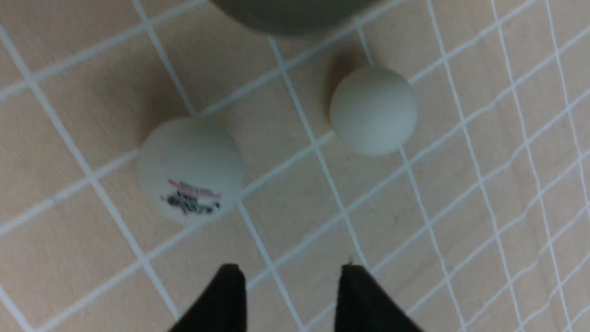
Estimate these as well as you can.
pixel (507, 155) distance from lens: 31cm
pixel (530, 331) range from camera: 35cm
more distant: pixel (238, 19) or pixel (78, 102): pixel (78, 102)
